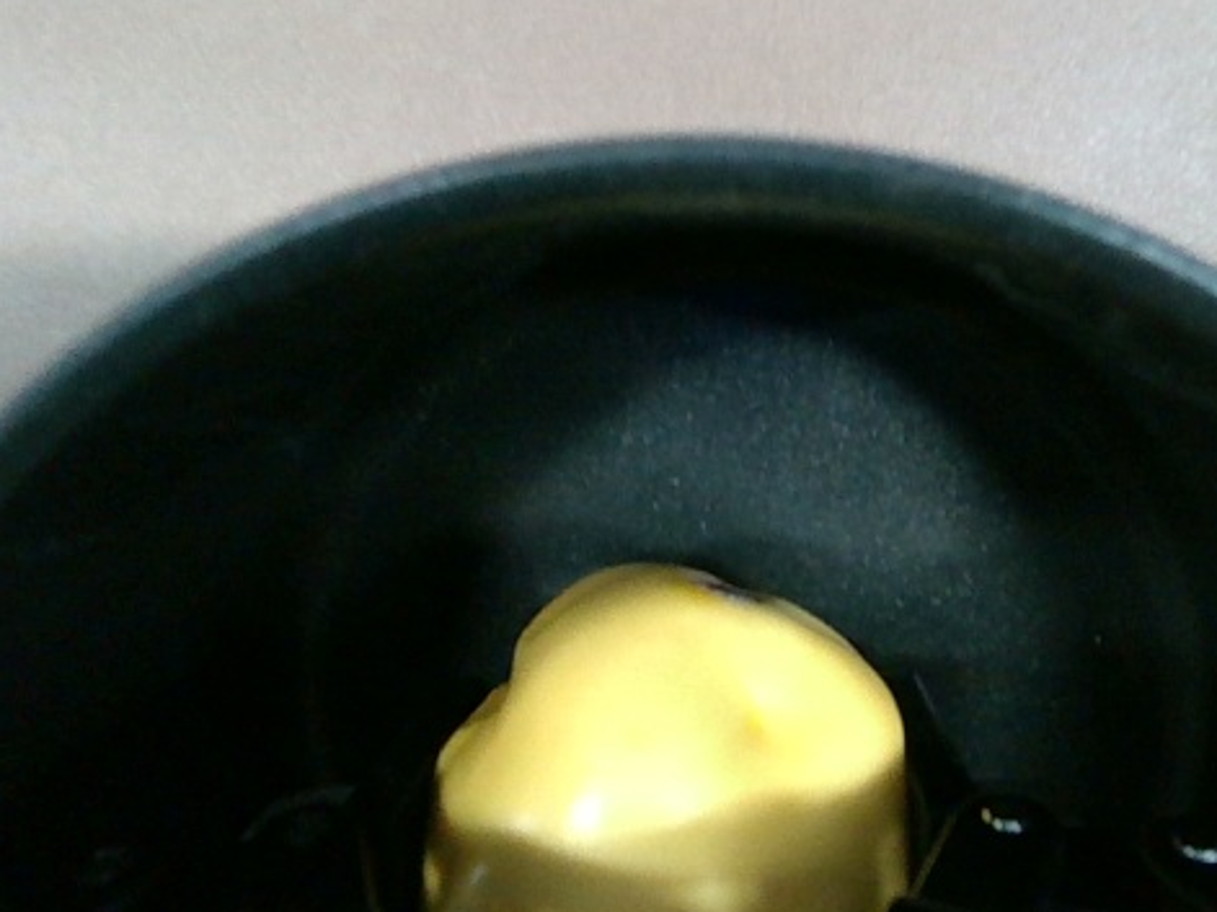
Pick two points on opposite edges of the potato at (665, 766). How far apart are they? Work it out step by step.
Actual span ≈ 6.0 cm
Edges: (437, 766), (908, 766)
Apparent span = 908 - 437 = 471 px
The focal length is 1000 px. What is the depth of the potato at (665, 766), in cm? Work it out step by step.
Distance from the camera = focal length * actual span / apparent span = 1000 * 6.0 / 471 = 12.7 cm
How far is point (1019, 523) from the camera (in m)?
0.16
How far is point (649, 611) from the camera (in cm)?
13.1
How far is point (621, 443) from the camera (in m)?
0.16
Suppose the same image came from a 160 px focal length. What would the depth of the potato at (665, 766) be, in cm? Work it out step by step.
Distance from the camera = focal length * actual span / apparent span = 160 * 6.0 / 471 = 2.0 cm
